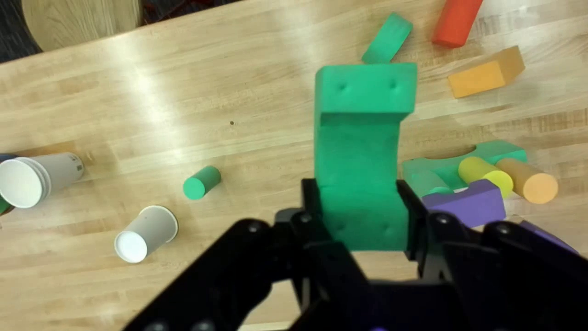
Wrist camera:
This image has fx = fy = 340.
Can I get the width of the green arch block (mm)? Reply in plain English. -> 37 mm or so.
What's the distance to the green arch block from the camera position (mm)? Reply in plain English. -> About 151 mm from the camera.
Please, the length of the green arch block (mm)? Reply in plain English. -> Estimated 76 mm.
